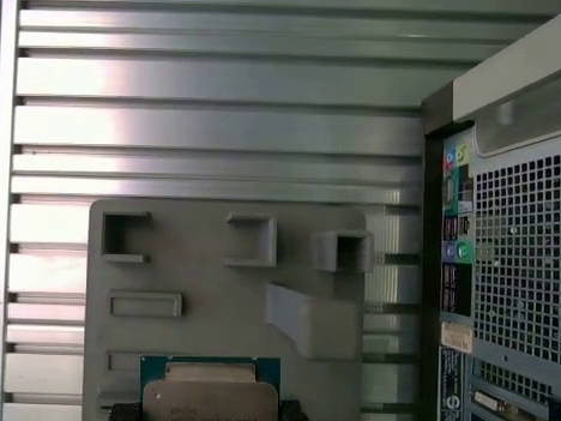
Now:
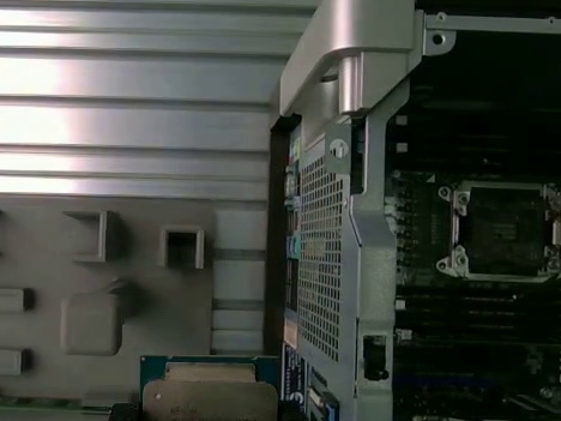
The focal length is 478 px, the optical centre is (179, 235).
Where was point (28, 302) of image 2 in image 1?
[183, 307]
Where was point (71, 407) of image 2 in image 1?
hidden
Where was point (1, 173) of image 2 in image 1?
[149, 177]
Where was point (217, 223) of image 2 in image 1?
[365, 228]
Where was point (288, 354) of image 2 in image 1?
[444, 357]
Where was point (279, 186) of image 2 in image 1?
[435, 191]
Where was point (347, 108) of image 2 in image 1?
out of view
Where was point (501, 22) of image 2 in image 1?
out of view
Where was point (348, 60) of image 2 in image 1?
out of view
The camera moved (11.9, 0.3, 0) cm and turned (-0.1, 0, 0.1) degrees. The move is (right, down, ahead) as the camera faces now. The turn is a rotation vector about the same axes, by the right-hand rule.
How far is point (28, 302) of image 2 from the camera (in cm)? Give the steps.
In image 1: (183, 307)
Lens distortion: small
With the camera's turn undone = (183, 307) rotated by (0.1, 0, -0.1) degrees = (183, 306)
Shift in x = 183 − 28 = 155 px
Pixels from centre = 183 − 179 = 4 px
Depth = (focal length × move right − pixels from centre × move ahead) ÷ shift = (478 × 11.9 − 4 × 0) ÷ 155 = (5688.2 − 0) ÷ 155 = 5688.2 ÷ 155 = 36.7 cm
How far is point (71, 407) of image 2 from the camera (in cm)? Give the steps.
In image 1: hidden, so can't triangulate
Depth ≈ 35.5 cm
